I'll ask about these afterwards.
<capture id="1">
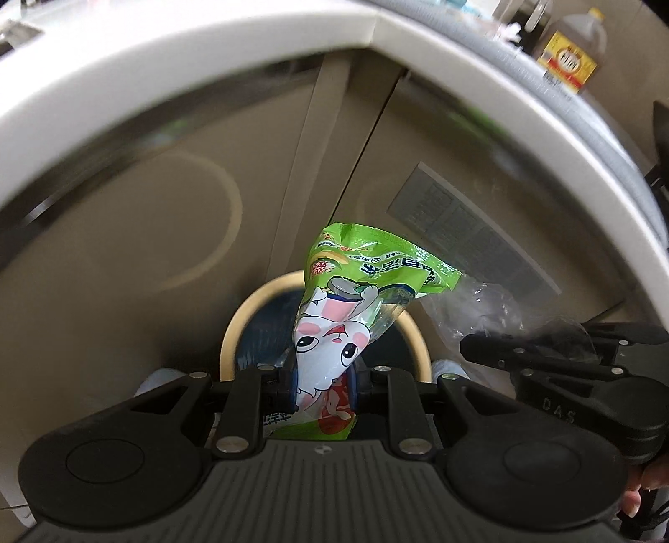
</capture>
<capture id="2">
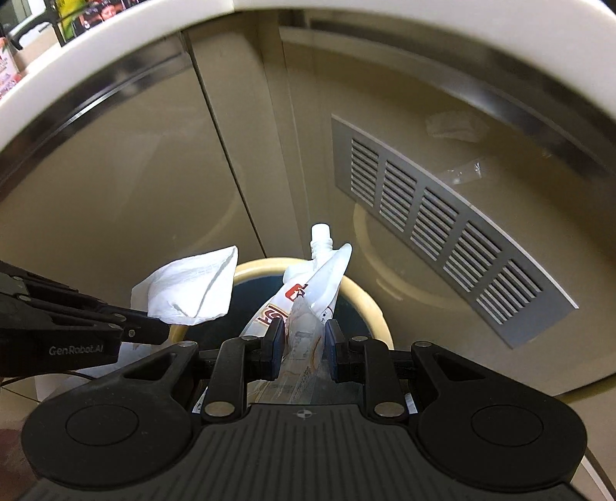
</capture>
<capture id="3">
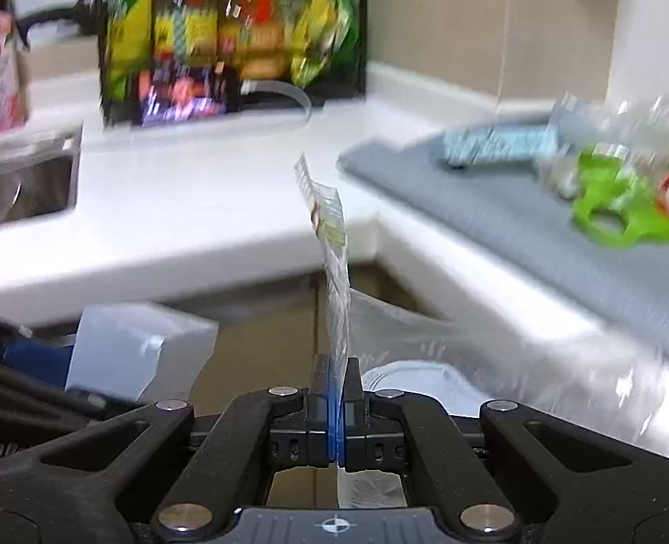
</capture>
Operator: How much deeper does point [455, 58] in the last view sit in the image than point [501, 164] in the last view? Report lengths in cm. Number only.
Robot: 11.2
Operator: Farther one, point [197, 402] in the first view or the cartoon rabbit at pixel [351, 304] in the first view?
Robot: cartoon rabbit at pixel [351, 304] in the first view
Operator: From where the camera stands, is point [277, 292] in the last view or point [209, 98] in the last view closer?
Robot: point [277, 292] in the last view
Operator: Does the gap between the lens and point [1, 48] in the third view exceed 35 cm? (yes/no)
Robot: Yes
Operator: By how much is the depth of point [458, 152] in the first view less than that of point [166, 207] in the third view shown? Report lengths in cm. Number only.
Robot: 14.2
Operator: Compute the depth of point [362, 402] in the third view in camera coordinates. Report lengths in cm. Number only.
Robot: 10.5
